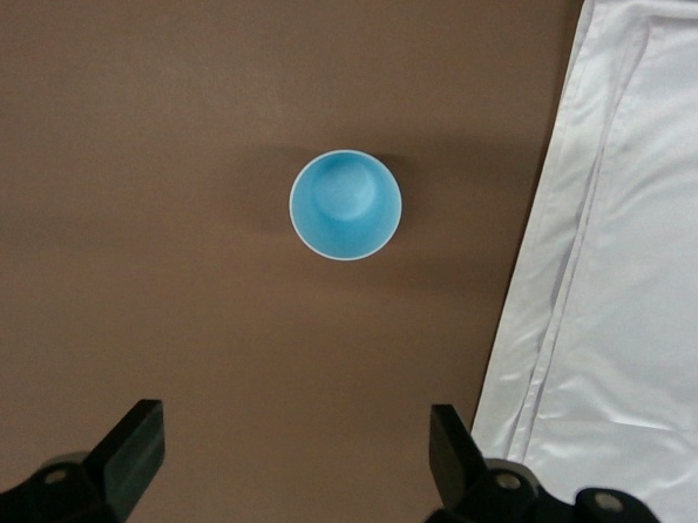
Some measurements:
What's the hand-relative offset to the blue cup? Right 2.7 cm, up 8.4 cm, forward 23.5 cm
